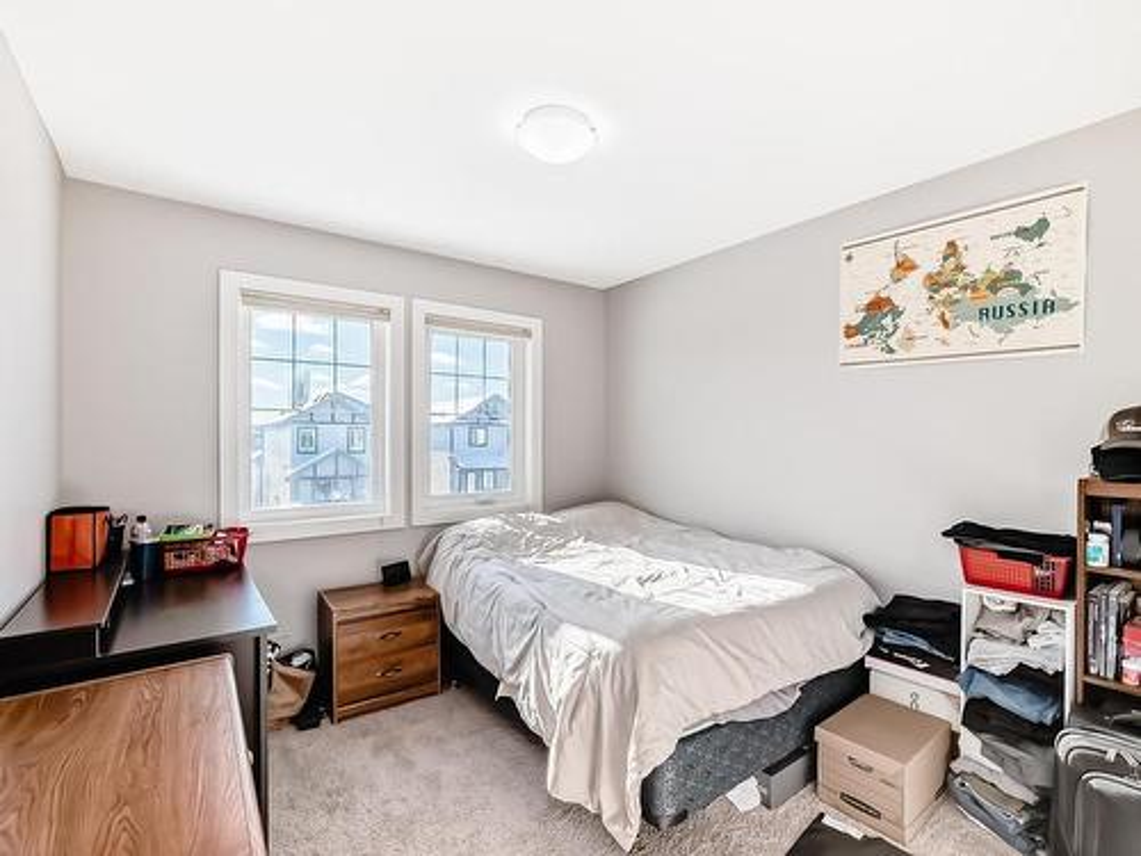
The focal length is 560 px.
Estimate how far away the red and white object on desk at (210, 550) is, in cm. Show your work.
Endpoints: (161, 556), (248, 546)
Physical size: about 36.5 cm
Size in the image = sqrt((248 - 161)^2 + (556 - 546)^2) = 88 px
Distance = focal length * physical size / size in the image = 560 * 36.5 / 88 = 232.3 cm
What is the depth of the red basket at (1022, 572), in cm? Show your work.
Endpoints: (960, 565), (1071, 579)
Physical size: about 38.2 cm
Size in the image = sqrt((1071 - 960)^2 + (579 - 565)^2) = 112 px
Distance = focal length * physical size / size in the image = 560 * 38.2 / 112 = 191.0 cm
